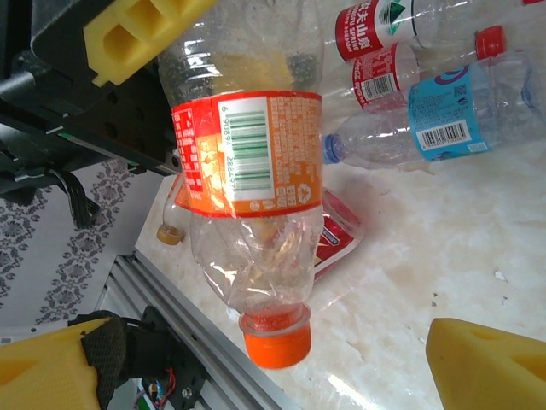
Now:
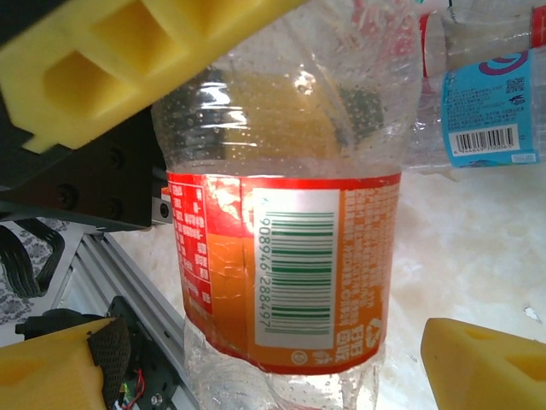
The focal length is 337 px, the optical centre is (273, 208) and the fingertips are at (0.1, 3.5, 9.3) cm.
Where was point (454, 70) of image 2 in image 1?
[417, 83]
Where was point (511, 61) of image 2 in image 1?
[457, 72]
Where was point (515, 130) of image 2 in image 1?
[465, 124]
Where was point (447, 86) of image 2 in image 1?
[411, 96]
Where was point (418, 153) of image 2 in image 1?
[401, 154]
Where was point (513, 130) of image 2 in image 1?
[463, 124]
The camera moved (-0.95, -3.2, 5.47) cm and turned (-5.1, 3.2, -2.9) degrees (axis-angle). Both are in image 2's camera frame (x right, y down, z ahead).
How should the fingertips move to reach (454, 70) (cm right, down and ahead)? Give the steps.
Same point in image 1: (417, 83)
Lens distortion: small
Corrected for the turn = (417, 83) rotated by (5.1, -3.2, 2.9) degrees = (407, 58)
Disparity in x = 407 − 454 = -47 px
Pixels from centre = 407 − 273 = 134 px
Depth = (focal length × move right − pixels from centre × move ahead) ÷ disparity = (337 × (-0.95) − 134 × 5.47) ÷ (-47) = (-320.15 − 732.98) ÷ (-47) = -1053.13 ÷ (-47) = 22.4 cm
Right of the camera ≈ 12.3 cm
Down from the camera ≈ -9.3 cm
Offset = (right, down, depth) − fingertips = (12.3, -9.3, 22.4) − (0.1, 3.5, 9.3) = (12.2, -12.8, 13.1) cm
Would the fingertips close on that exact spot? no
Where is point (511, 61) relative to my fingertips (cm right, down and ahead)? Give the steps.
Same point in image 1: (457, 72)
Lens distortion: small
Corrected for the turn = (457, 72) rotated by (5.1, -3.2, 2.9) degrees = (447, 50)
Disparity in x = 447 − 511 = -64 px
Pixels from centre = 447 − 273 = 174 px
Depth = (focal length × move right − pixels from centre × move ahead) ÷ disparity = (337 × (-0.95) − 174 × 5.47) ÷ (-64) = (-320.15 − 951.78) ÷ (-64) = -1271.93 ÷ (-64) = 19.9 cm
Right of the camera ≈ 14.3 cm
Down from the camera ≈ -8.8 cm
Offset = (right, down, depth) − fingertips = (14.3, -8.8, 19.9) − (0.1, 3.5, 9.3) = (14.2, -12.3, 10.6) cm
Would the fingertips close on that exact spot? no
